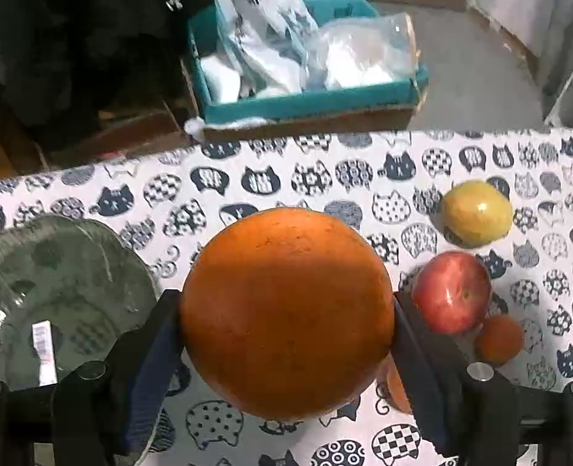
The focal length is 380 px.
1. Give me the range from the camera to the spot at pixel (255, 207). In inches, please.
Its depth is about 13.9in.
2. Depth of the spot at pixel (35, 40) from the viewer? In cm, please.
That's 37.9cm.
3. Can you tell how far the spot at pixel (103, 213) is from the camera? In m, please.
The depth is 0.339m.
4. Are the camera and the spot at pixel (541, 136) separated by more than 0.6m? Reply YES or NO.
NO.
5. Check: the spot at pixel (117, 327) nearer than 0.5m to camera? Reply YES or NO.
YES.
